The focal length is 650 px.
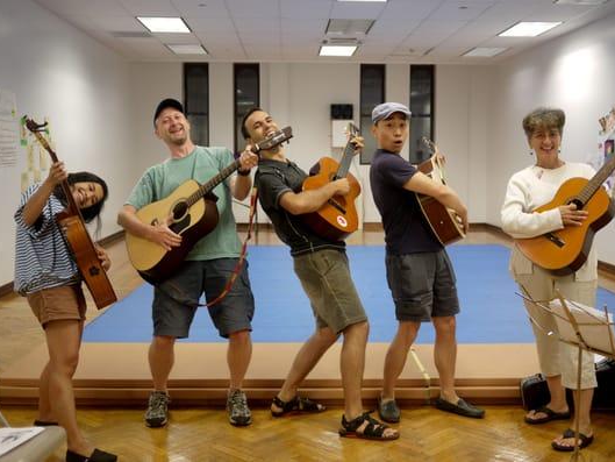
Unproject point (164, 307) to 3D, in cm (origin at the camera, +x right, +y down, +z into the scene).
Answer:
(-70, 38, 322)

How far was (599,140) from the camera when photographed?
318 inches

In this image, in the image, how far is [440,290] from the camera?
3.25 meters

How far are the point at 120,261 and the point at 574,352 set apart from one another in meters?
6.98

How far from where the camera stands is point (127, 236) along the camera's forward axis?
324 centimetres

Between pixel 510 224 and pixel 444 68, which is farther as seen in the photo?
pixel 444 68

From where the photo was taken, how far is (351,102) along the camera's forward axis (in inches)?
500

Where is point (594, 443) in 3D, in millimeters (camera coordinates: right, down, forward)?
(1326, 983, 2986)

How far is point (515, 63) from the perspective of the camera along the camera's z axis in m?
11.4

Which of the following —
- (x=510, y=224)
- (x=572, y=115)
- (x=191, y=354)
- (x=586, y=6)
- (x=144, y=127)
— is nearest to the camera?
(x=510, y=224)

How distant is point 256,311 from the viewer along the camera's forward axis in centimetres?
586

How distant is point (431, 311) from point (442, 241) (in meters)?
0.39

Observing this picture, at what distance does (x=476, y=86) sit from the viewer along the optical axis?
41.9 feet

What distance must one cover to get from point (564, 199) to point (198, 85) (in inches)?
420

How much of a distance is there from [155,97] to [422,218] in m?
10.4

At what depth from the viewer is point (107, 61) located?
10.9 m

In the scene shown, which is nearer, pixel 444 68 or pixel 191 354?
pixel 191 354

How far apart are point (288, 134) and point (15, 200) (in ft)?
16.5

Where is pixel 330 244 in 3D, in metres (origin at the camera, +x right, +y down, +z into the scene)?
(0.11, 0.07, 3.09)

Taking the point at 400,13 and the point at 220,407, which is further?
the point at 400,13

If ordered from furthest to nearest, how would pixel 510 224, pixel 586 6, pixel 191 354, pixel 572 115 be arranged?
pixel 572 115 > pixel 586 6 > pixel 191 354 > pixel 510 224

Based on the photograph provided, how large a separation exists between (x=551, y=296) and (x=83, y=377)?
8.18ft

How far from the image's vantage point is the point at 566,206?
2.91m
